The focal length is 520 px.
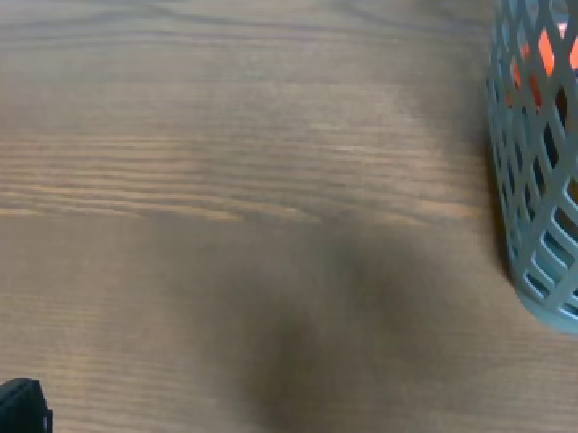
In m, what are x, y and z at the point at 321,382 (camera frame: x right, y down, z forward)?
(0.020, 0.103, 0.322)

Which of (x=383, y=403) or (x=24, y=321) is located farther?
(x=24, y=321)

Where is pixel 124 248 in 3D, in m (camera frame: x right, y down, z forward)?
(-0.120, 0.024, 0.384)

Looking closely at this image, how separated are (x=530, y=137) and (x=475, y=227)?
0.12 m

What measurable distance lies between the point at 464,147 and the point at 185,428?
0.945ft

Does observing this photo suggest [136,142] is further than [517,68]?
Yes

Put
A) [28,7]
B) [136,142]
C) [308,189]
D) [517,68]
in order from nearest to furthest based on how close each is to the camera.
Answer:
[517,68] < [308,189] < [136,142] < [28,7]

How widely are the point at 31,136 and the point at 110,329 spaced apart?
204mm

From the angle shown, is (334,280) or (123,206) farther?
(123,206)

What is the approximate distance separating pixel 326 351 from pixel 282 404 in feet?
0.14

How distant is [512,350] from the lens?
0.32 meters

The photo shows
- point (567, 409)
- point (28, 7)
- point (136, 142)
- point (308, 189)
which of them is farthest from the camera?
point (28, 7)

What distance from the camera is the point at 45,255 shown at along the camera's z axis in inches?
15.21

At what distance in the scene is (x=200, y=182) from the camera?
41.2cm

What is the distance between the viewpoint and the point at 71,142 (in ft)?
1.46

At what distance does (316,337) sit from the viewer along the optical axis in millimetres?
337

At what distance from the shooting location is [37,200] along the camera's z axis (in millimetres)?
414

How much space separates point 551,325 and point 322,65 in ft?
0.94

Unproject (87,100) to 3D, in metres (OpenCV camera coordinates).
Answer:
(-0.180, -0.103, 0.471)

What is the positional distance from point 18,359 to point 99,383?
6.0 centimetres

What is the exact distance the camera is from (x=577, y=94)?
0.19 meters

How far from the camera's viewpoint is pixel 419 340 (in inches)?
13.01

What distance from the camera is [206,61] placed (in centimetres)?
48.7
